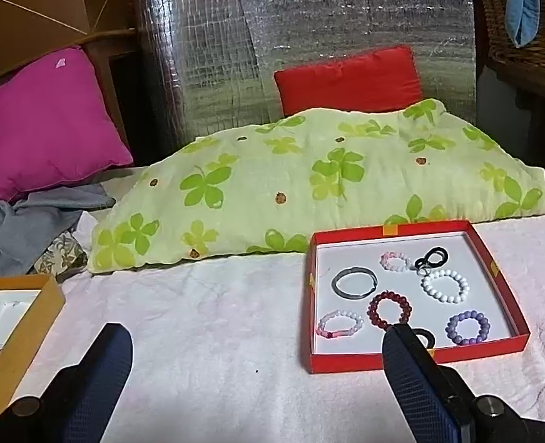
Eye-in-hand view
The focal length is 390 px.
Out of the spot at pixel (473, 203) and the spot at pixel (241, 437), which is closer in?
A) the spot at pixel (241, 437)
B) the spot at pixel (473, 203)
A
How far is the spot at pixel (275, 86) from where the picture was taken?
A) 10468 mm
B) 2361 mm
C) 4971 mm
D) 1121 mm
D
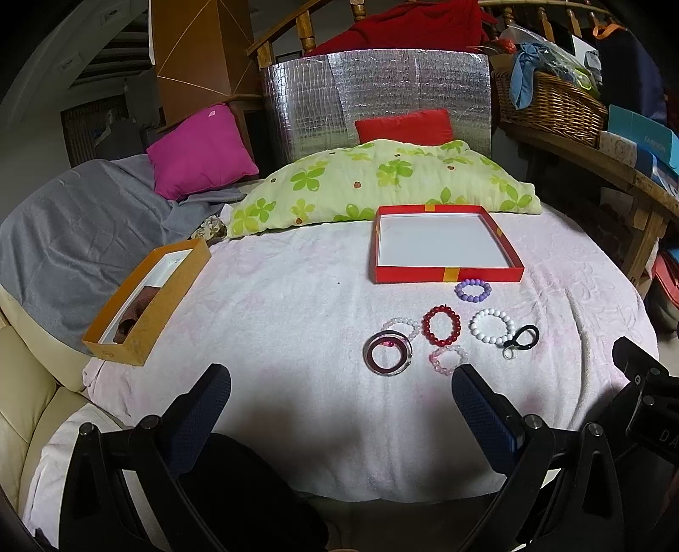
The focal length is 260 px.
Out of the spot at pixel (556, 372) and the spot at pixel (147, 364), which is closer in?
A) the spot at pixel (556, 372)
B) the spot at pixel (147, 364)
A
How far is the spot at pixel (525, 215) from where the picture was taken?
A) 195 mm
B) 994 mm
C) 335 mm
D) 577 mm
D
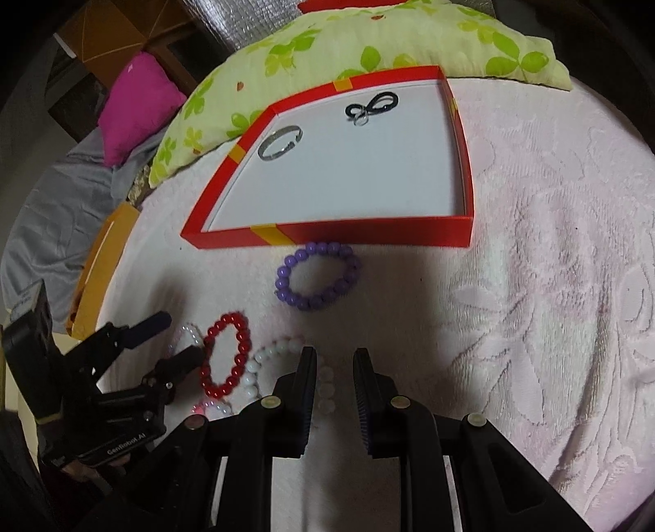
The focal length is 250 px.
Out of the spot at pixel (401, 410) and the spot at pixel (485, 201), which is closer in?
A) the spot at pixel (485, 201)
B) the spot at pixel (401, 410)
B
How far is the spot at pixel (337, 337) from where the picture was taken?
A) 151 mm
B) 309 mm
A
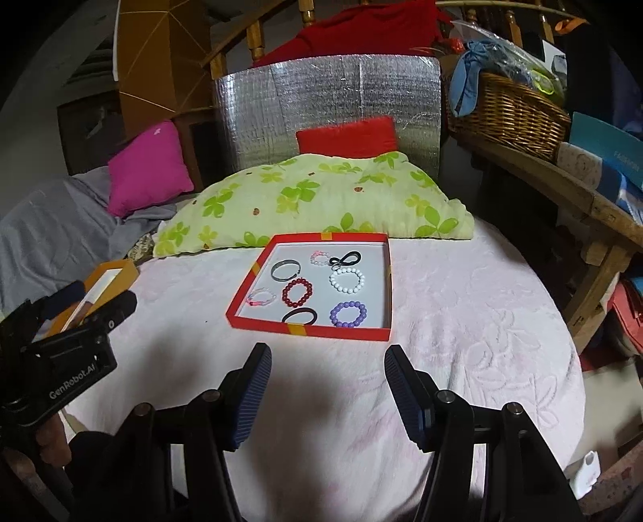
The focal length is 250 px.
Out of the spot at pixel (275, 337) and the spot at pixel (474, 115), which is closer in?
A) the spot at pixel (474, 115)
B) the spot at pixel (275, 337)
B
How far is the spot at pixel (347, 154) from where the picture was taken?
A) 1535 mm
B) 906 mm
B
